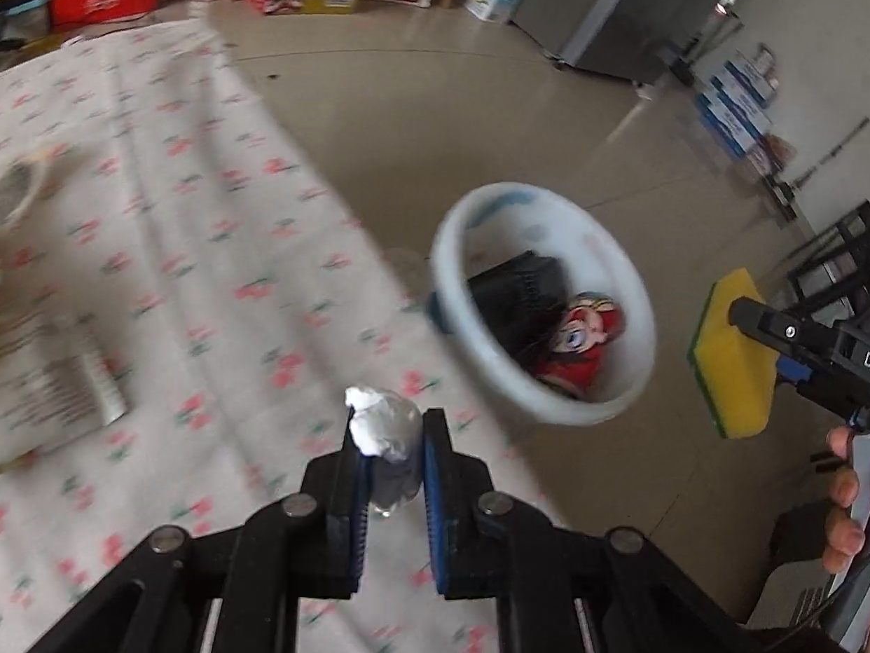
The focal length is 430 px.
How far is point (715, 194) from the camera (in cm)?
138.4
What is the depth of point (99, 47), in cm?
23.6
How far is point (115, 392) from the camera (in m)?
0.154
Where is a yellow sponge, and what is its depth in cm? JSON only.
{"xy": [734, 368], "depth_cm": 16.1}
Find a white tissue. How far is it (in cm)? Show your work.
Pixel: (384, 422)
Edges: (350, 420), (420, 431)
Size in pixels = sqrt((420 - 350)**2 + (431 - 420)**2) = 71 px
True size ~ 1.8 cm
Distance = focal length * true size / size in pixels = 430 * 1.8 / 71 = 10.9 cm
